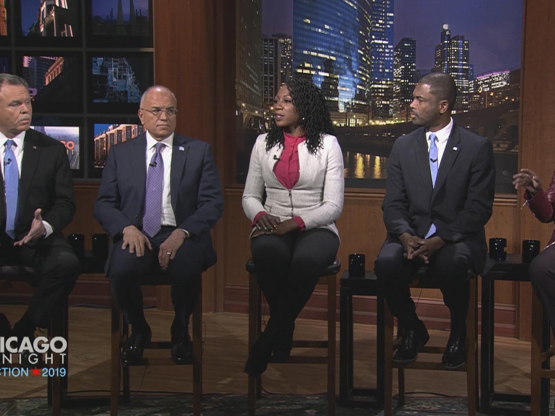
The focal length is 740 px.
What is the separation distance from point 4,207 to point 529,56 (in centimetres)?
328

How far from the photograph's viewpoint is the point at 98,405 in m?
3.72

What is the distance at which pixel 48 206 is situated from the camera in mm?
3698

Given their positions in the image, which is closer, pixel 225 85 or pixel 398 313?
pixel 398 313

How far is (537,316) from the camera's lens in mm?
3314

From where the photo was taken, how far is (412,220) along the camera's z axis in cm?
358

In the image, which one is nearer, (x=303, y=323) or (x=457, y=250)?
(x=457, y=250)

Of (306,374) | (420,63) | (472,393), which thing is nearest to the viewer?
(472,393)

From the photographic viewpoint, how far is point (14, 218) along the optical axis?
3.61 metres

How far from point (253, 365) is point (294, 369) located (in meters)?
0.90

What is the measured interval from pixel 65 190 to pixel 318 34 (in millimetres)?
2456

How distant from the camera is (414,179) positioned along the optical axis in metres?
3.57

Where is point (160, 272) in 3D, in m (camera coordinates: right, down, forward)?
(-0.55, 0.30, 3.53)

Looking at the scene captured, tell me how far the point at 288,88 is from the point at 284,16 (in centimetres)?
185

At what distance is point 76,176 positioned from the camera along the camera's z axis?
5872 millimetres

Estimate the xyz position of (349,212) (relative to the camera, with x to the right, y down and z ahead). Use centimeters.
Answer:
(52, 3, 532)

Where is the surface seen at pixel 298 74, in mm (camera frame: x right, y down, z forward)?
(153, -982, 5438)

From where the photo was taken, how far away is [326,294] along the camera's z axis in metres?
5.34

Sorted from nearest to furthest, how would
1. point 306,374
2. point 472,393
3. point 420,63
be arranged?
point 472,393
point 306,374
point 420,63

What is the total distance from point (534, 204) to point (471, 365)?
81 centimetres

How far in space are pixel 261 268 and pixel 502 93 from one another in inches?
95.5

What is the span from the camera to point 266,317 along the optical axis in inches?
218

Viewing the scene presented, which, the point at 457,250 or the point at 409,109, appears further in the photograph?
the point at 409,109
